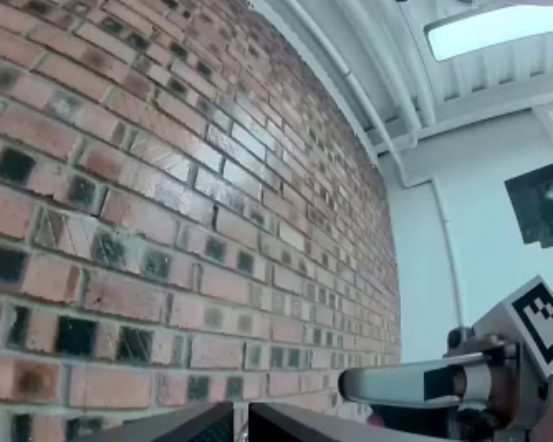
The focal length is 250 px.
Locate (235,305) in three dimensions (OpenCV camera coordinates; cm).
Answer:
(-7.3, 15.3, 43.3)

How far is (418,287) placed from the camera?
59.11 inches

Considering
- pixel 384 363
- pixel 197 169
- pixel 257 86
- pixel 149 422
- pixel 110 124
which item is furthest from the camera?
pixel 384 363

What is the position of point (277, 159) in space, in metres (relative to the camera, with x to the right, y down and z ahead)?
(0.004, -0.169, 0.707)

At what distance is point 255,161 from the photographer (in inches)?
24.37

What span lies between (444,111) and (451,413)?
228.9 cm

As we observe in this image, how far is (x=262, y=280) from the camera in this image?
20.14 inches

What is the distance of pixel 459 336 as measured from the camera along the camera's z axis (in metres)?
0.19

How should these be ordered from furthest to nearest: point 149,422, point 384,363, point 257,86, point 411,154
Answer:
point 411,154, point 384,363, point 257,86, point 149,422

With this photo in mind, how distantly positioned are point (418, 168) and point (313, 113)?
3.976 ft

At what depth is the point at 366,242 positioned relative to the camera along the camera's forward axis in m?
1.19

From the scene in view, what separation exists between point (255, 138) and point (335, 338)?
2.030 ft

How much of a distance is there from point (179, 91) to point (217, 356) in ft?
1.69

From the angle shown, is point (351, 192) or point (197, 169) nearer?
point (197, 169)

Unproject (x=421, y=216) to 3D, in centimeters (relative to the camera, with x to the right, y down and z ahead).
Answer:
(102.4, -7.0, 171.6)

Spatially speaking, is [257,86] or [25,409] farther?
[257,86]

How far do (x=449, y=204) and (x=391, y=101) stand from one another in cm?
87.9

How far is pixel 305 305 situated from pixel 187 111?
0.52 m

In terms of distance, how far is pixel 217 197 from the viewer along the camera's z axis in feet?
1.57

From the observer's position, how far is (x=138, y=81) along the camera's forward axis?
0.41 metres

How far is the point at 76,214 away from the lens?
0.869 ft

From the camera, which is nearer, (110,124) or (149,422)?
(149,422)

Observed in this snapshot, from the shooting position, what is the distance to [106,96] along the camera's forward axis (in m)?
0.35
